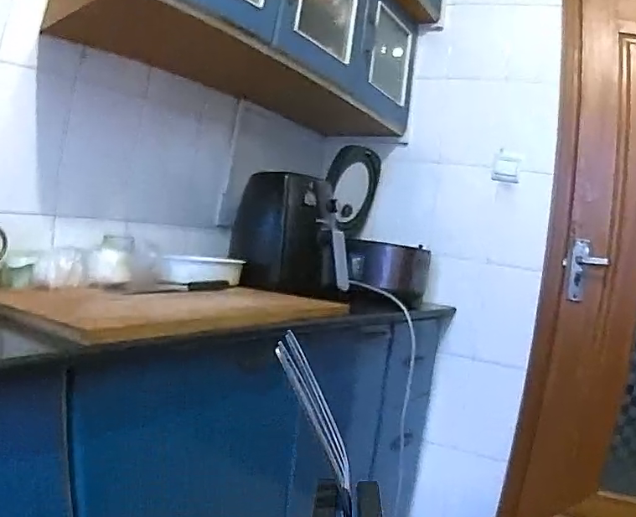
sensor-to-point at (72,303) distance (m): 0.66
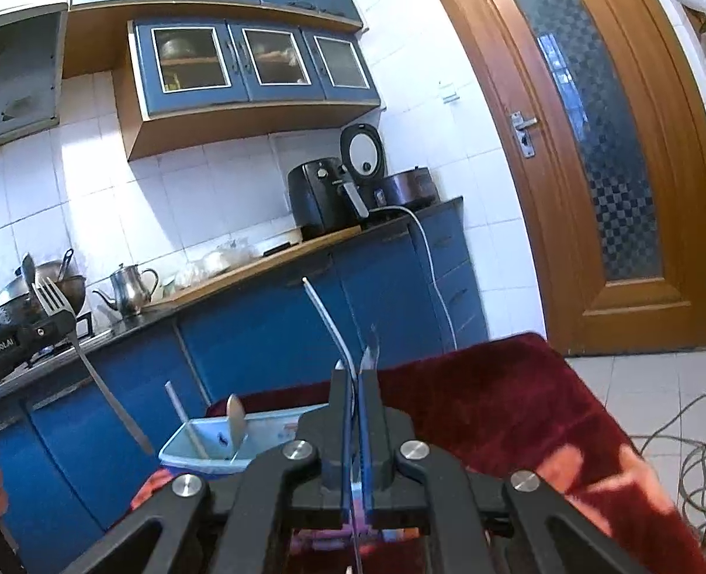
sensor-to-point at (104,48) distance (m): 0.81
